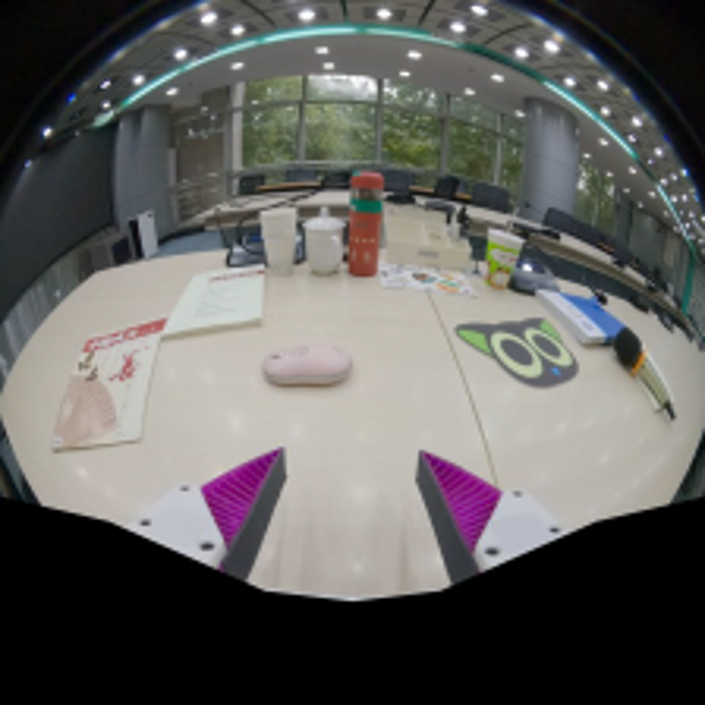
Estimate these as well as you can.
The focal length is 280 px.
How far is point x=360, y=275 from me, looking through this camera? Roughly 568 millimetres
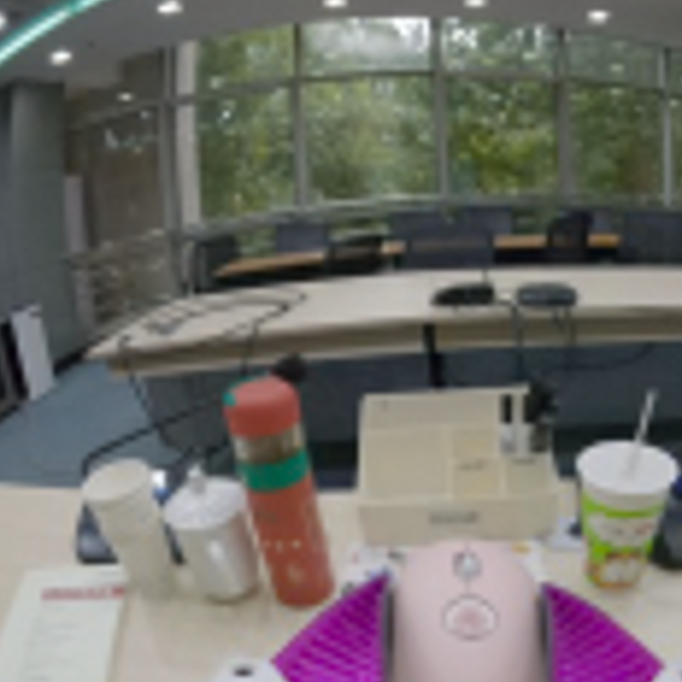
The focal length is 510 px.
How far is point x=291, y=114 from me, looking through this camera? Roughly 4926 millimetres
